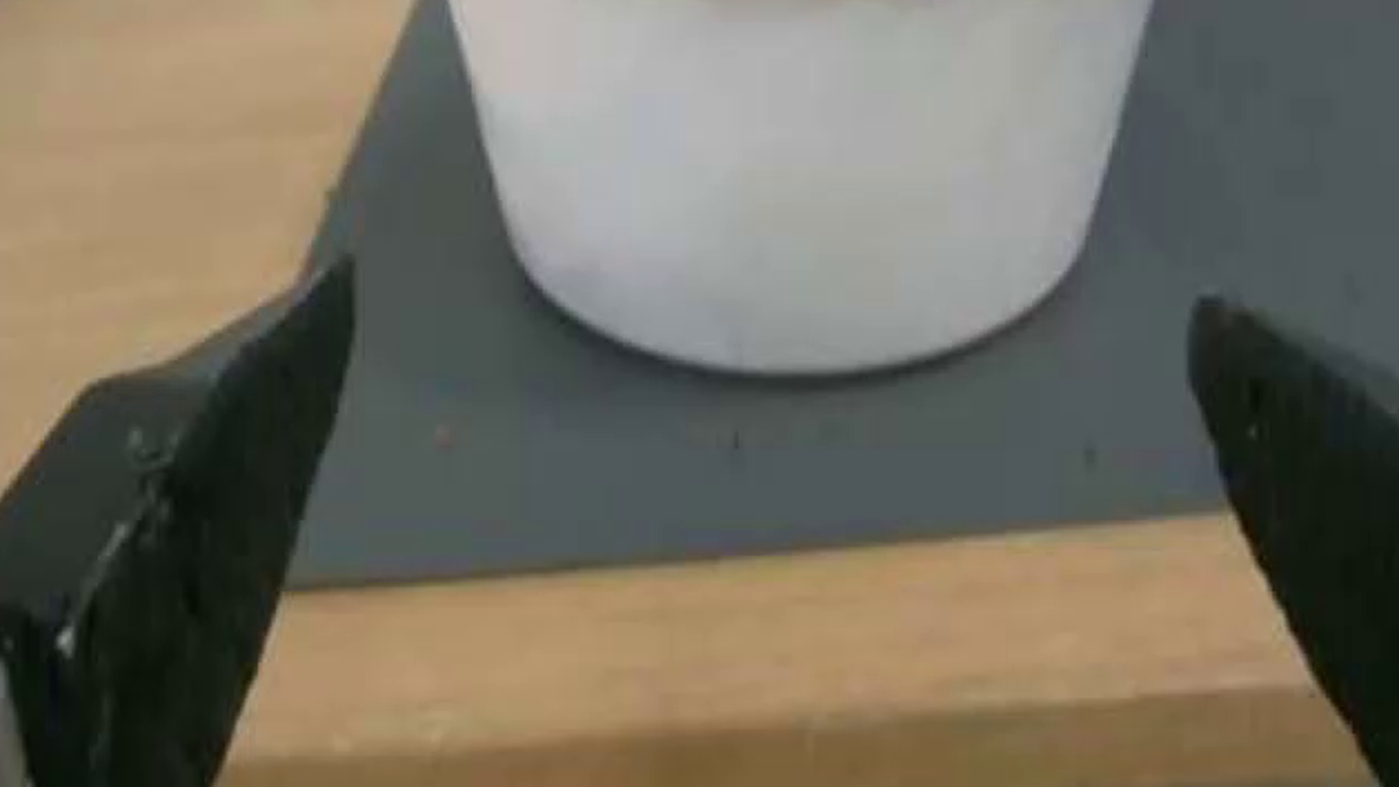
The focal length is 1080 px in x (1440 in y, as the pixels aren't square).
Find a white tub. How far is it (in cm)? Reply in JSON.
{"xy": [799, 5], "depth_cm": 23.5}
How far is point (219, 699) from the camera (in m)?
0.096
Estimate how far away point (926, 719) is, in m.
0.223
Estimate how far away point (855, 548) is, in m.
0.253
